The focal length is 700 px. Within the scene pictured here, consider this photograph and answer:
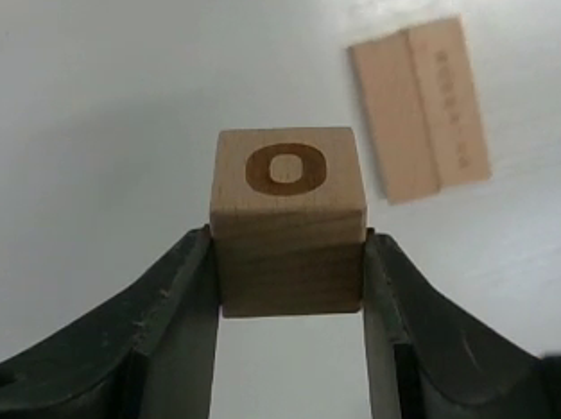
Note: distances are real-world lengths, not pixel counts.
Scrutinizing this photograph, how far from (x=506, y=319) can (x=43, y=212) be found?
23.2 centimetres

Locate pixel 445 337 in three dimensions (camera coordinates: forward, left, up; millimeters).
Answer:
(87, -21, -16)

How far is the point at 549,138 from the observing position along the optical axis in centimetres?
32.3

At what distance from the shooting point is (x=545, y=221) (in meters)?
0.335

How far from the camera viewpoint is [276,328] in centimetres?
35.5

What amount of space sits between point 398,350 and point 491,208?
0.870ft

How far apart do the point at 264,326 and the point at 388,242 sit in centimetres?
22.9

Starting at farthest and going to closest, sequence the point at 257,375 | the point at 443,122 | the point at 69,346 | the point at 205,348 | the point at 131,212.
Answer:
the point at 257,375 → the point at 131,212 → the point at 443,122 → the point at 205,348 → the point at 69,346

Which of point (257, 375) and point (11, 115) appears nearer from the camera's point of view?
point (11, 115)

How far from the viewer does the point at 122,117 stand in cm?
32.6

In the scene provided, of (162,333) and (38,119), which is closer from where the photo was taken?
(162,333)

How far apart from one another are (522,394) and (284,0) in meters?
0.287

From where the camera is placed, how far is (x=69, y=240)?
1.130 ft

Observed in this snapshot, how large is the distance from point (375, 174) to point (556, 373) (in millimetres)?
294

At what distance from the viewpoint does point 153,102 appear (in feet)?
1.062

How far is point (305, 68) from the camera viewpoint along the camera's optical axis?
0.317 metres

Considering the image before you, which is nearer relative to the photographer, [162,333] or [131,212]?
[162,333]

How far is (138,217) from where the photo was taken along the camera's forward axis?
0.340 metres

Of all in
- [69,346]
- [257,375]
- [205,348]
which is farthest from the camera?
[257,375]

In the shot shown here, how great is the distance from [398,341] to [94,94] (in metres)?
0.266

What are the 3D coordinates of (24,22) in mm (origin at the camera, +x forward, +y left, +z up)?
(315, 114, 84)

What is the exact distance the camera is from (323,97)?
0.321 meters

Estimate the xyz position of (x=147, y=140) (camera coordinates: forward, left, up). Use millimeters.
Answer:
(329, 61, 32)
